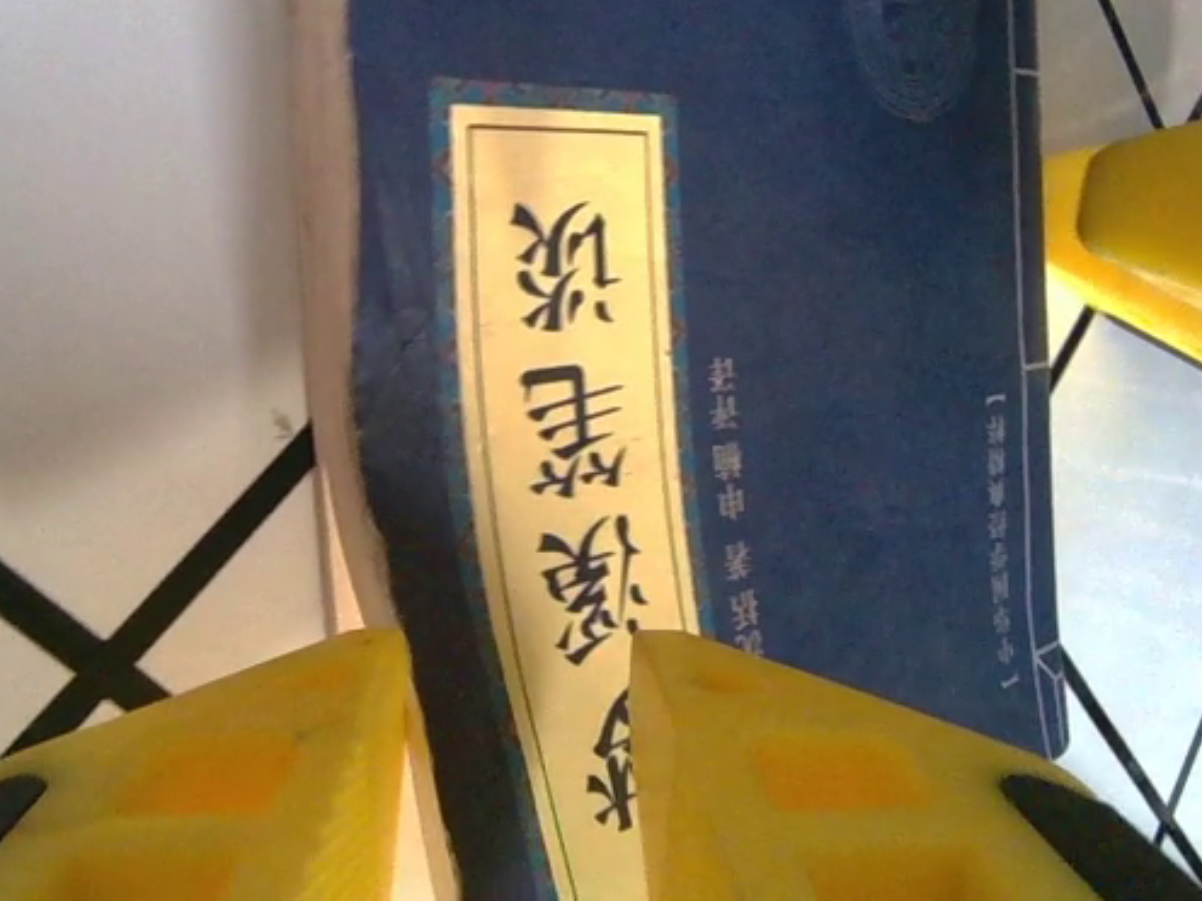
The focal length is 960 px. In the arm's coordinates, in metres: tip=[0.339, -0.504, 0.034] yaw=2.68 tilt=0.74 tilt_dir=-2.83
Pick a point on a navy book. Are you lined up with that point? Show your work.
Navy book: at (750, 102)
Going straight down, the gripper lands at: (464, 648)
Offset right in the picture ~ 0.042 m
Offset up in the picture ~ 0.064 m
Picture right, in the arm's axes = (cos(yaw), sin(yaw)) = (cos(2.68), sin(2.68)) = (-0.895, 0.445)
Picture up, in the arm's axes = (-sin(yaw), cos(yaw)) = (-0.445, -0.895)
Move = offset right * picture right + offset up * picture up = 0.042 * (-0.895, 0.445) + 0.064 * (-0.445, -0.895) = (-0.066, -0.039) m
New position = tip + move = (0.339, -0.504) + (-0.066, -0.039) = (0.273, -0.543) m
Distance to move = sqrt((-0.066)**2 + (-0.039)**2) = 0.077 m
Lined up (within 0.02 m)? 0.077 >= 0.02, so no
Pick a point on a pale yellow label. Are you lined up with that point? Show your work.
Pale yellow label: at (580, 468)
Going straight down, the gripper lands at: (464, 648)
Offset right in the picture ~ 0.014 m
Offset up in the picture ~ 0.018 m
Picture right, in the arm's axes = (cos(yaw), sin(yaw)) = (cos(2.68), sin(2.68)) = (-0.895, 0.445)
Picture up, in the arm's axes = (-sin(yaw), cos(yaw)) = (-0.445, -0.895)
Move = offset right * picture right + offset up * picture up = 0.014 * (-0.895, 0.445) + 0.018 * (-0.445, -0.895) = (-0.021, -0.010) m
New position = tip + move = (0.339, -0.504) + (-0.021, -0.010) = (0.318, -0.514) m
Distance to move = sqrt((-0.021)**2 + (-0.010)**2) = 0.023 m
Lined up (within 0.02 m)? 0.023 >= 0.02, so no
